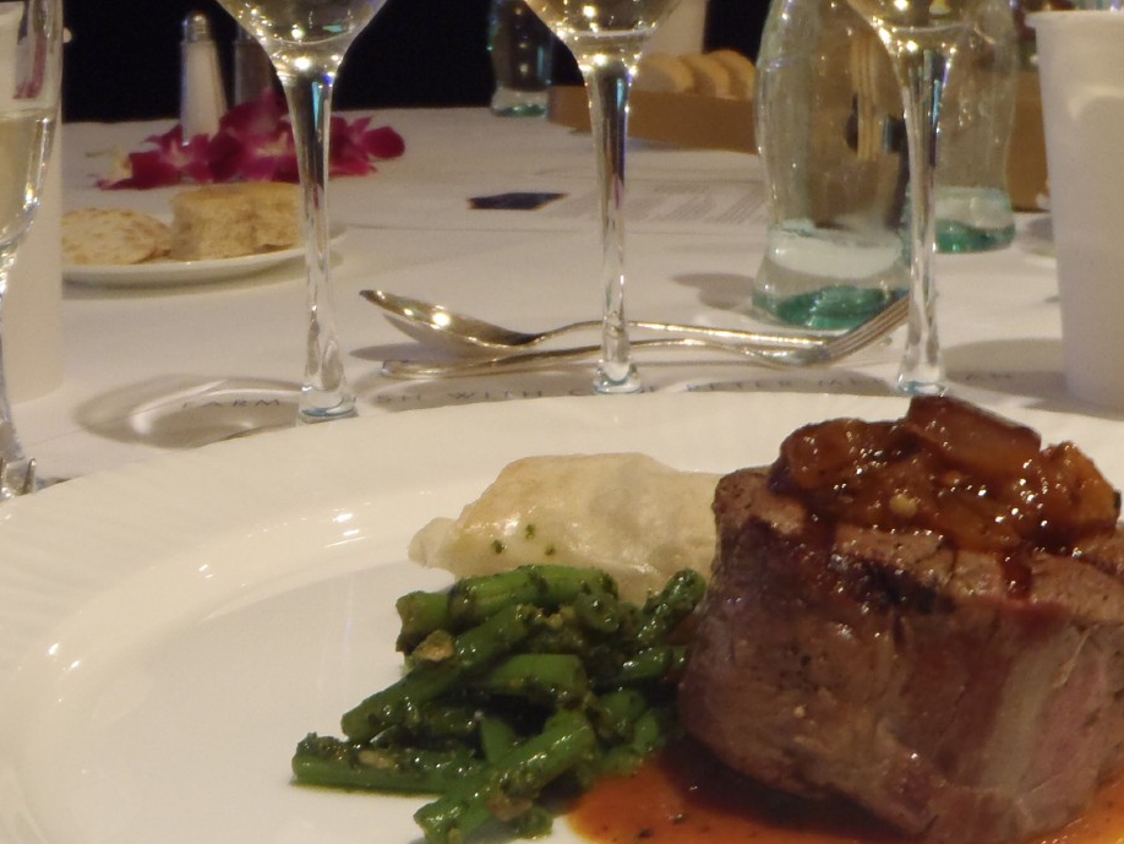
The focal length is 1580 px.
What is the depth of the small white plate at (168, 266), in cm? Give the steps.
Edges: (64, 271), (302, 263)
Physical size parallel to the image plane ≈ 11.7 cm
Size in pixels = √((302 − 64)² + (271 − 263)²) = 238 px
Depth = focal length × physical size / size in pixels = 1580 × 11.7 / 238 = 77.7 cm
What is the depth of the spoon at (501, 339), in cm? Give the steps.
Edges: (360, 294), (831, 339)
Physical size parallel to the image plane ≈ 17.5 cm
Size in pixels = √((831 − 360)² + (339 − 294)²) = 473 px
Depth = focal length × physical size / size in pixels = 1580 × 17.5 / 473 = 58.5 cm
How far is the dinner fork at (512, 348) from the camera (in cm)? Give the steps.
Edges: (385, 318), (904, 325)
Physical size parallel to the image plane ≈ 18.6 cm
Size in pixels = √((904 − 385)² + (325 − 318)²) = 519 px
Depth = focal length × physical size / size in pixels = 1580 × 18.6 / 519 = 56.6 cm
